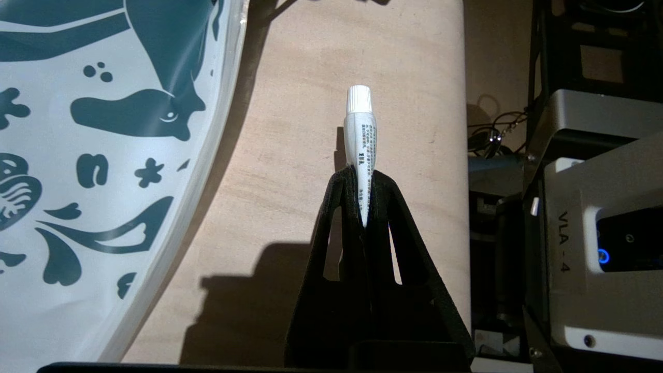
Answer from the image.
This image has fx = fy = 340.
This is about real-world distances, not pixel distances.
distance from the point at (549, 176) to the point at (174, 187) is roughly 39.4 cm
In the comparison between the point at (270, 221) and the point at (549, 176), the closer to the camera is the point at (270, 221).
The point at (571, 67) sits 40.8 cm from the camera.
Between the point at (384, 210) and the point at (399, 176), the lens is nearest to the point at (384, 210).
Between the point at (174, 187) and the point at (366, 69), the one lying at greater depth is the point at (366, 69).
